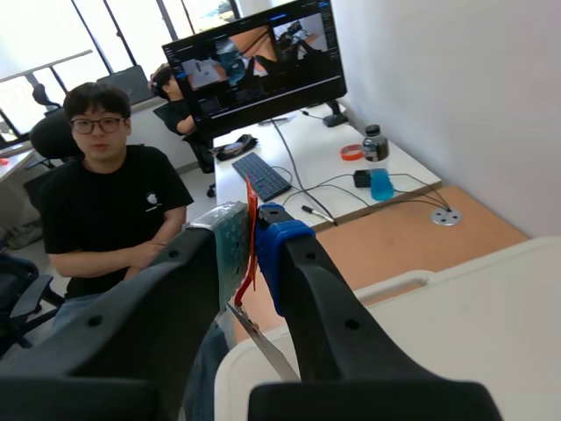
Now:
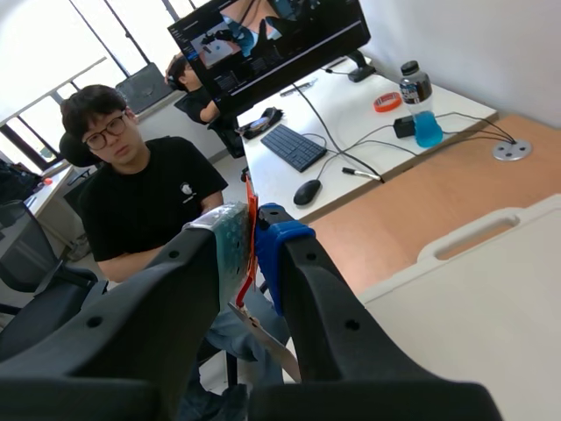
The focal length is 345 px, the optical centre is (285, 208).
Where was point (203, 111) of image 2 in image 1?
[181, 123]
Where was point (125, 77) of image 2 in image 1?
[108, 73]
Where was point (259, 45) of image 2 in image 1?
[245, 78]
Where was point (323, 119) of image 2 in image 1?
[292, 156]
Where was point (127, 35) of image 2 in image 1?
[118, 34]
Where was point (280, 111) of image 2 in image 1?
[255, 140]
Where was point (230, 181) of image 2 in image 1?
[195, 197]
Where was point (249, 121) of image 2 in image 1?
[224, 143]
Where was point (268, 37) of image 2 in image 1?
[255, 73]
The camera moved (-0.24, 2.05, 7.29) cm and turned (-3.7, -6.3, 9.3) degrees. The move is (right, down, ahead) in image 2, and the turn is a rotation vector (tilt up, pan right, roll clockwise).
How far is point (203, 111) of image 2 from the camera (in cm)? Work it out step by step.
Same point in image 1: (181, 123)
Lens distortion: small
Corrected for the turn = (181, 123) rotated by (3.7, 6.3, -9.3) degrees = (206, 117)
Disparity in y = 117 − 111 = 6 px, too small to triangulate
Depth ≈ 234.6 cm
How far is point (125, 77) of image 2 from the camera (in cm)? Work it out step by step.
Same point in image 1: (108, 73)
Lens distortion: small
Corrected for the turn = (108, 73) rotated by (3.7, 6.3, -9.3) degrees = (130, 81)
Disparity in x = 130 − 125 = 5 px, too small to triangulate
Depth ≈ 302.2 cm
